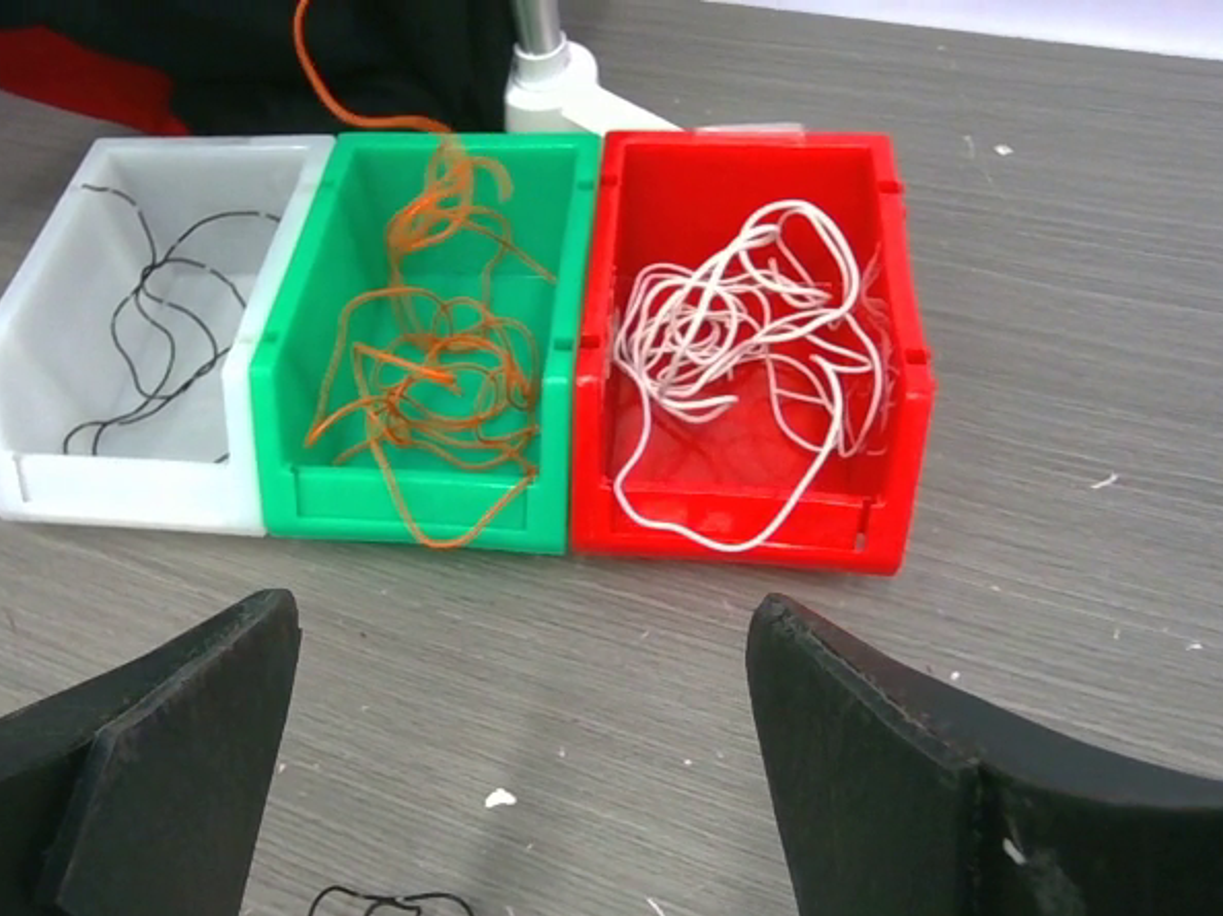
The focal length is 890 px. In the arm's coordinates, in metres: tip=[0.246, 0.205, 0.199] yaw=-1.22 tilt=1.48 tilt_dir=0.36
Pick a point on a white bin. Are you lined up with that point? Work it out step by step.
White bin: pixel (169, 468)
Spot straight below the gripper: (585, 867)
Gap right in the image ≈ -0.158 m
Gap up in the image ≈ 0.143 m
Image right, in the arm's axes = (cos(yaw), sin(yaw)) = (cos(-1.22), sin(-1.22)) = (0.344, -0.939)
Image up, in the arm's axes = (-sin(yaw), cos(yaw)) = (0.939, 0.344)
Move = gap right × image right + gap up × image up = -0.158 × (0.344, -0.939) + 0.143 × (0.939, 0.344) = (0.080, 0.198) m
Target = tip + move = (0.246, 0.205) + (0.080, 0.198) = (0.326, 0.403) m
Distance to move = √(0.080² + 0.198²) = 0.214 m
Lined up (within 0.02 m)? 0.214 ≥ 0.02, so no
